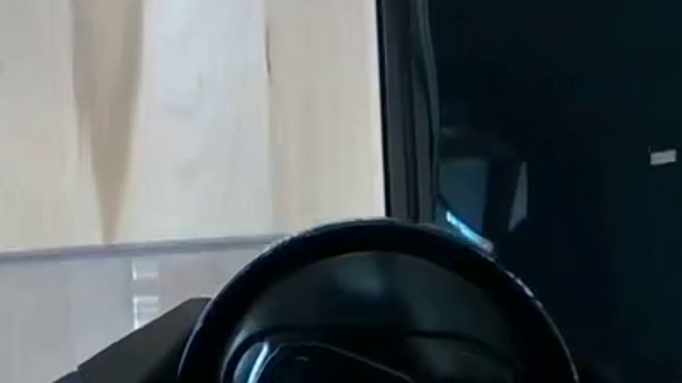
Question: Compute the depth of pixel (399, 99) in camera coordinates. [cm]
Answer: 26.9 centimeters.

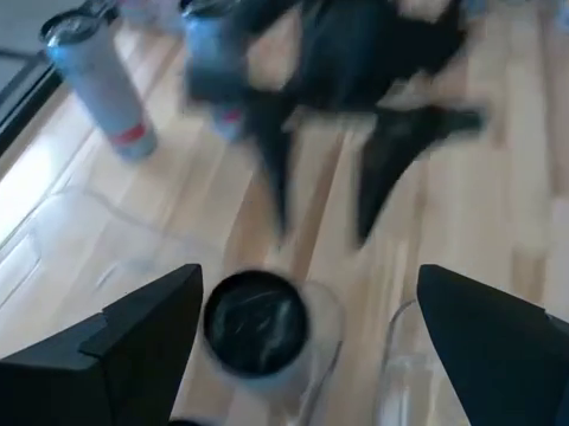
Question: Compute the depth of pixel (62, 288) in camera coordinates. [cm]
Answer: 37.8 centimeters.

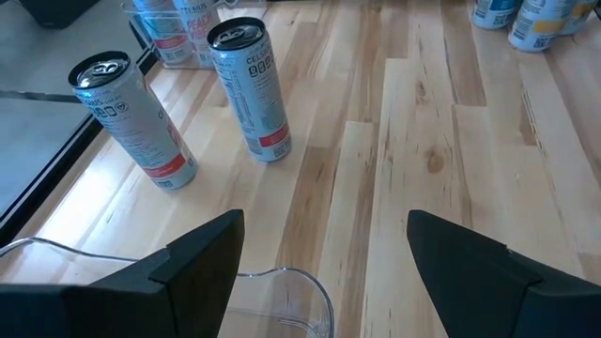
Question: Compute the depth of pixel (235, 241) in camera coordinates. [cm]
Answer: 9.6 centimeters.

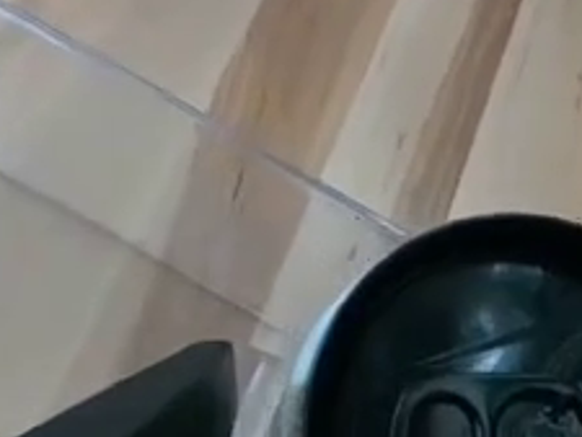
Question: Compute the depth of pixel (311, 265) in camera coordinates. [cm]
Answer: 27.0 centimeters.

